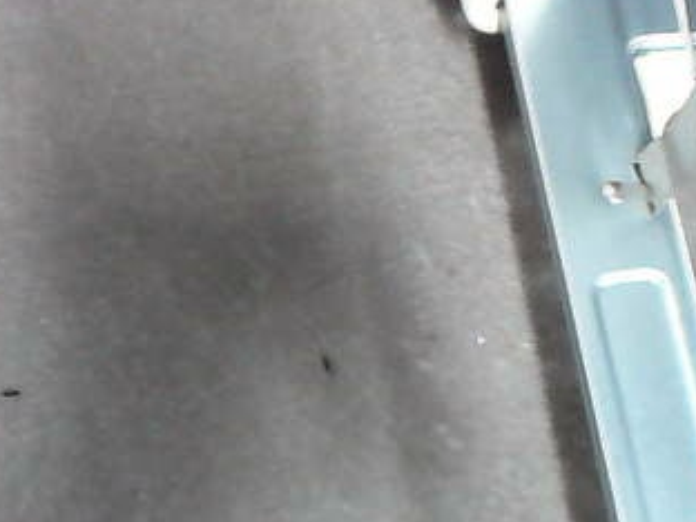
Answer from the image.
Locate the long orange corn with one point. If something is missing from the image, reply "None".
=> None
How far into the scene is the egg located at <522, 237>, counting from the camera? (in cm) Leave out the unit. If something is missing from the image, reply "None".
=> None
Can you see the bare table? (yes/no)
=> Yes.
